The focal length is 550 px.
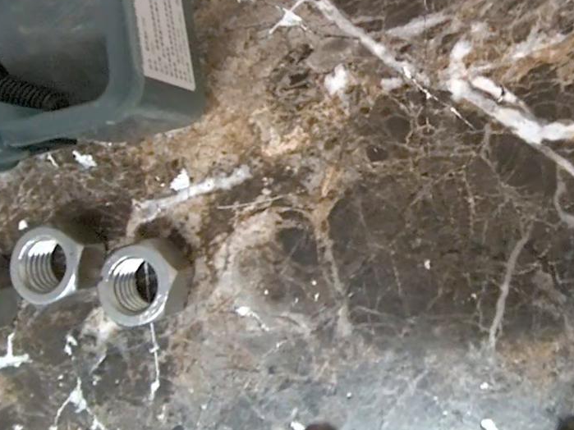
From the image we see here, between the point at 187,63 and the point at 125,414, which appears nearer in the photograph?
the point at 187,63

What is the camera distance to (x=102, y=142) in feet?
0.688

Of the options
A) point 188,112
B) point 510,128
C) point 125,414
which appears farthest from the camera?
point 125,414

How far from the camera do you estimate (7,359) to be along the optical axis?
0.230 meters

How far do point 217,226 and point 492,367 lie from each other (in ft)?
0.325

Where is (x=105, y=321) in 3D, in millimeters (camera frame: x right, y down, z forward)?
(-56, 31, 216)

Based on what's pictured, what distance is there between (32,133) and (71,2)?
0.075 m

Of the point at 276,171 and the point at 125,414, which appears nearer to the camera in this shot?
the point at 276,171

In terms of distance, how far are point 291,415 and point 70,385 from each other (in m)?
0.077

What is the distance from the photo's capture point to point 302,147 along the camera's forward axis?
189 millimetres

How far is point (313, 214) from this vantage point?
0.617 feet

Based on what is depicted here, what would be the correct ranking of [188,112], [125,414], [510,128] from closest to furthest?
[510,128] < [188,112] < [125,414]

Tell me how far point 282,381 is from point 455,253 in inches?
2.66

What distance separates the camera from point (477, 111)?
0.166 meters

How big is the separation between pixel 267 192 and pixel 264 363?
5.1 cm

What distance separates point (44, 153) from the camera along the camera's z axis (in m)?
0.218

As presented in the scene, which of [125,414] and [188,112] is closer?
[188,112]

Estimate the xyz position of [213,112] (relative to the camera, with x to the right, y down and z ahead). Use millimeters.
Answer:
(-23, -33, 200)

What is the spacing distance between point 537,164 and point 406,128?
1.71 inches

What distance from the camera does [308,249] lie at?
18.9cm

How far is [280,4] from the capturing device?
0.190m

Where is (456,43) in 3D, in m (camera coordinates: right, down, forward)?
(0.053, -0.051, 0.168)

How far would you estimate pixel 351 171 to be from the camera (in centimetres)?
18.3
